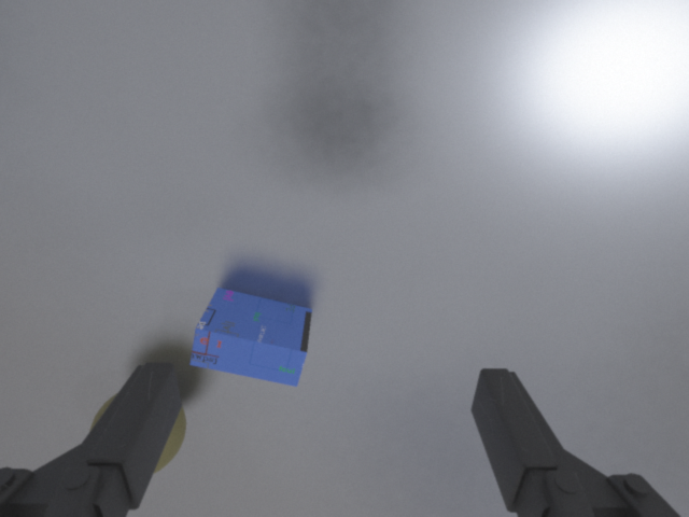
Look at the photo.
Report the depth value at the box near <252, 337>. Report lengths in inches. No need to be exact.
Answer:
10 inches.
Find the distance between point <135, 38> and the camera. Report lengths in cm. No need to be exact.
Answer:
24 centimeters.
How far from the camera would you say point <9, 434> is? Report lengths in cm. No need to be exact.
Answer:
37 centimeters.
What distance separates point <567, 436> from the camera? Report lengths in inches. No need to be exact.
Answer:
15 inches.
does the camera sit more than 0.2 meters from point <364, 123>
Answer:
Yes.
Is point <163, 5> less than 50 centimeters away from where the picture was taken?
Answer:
Yes.
